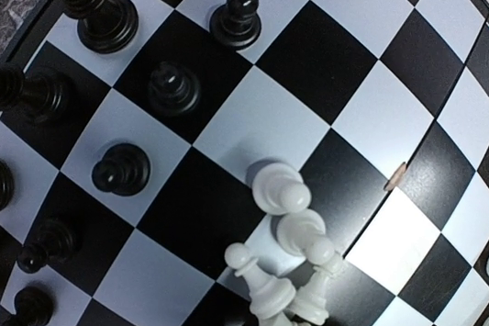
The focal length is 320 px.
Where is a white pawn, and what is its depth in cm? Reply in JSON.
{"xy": [272, 293], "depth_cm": 9.1}
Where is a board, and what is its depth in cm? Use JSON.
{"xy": [373, 73], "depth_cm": 9.8}
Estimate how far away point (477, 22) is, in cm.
10.1
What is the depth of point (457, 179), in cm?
11.0
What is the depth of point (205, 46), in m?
0.089
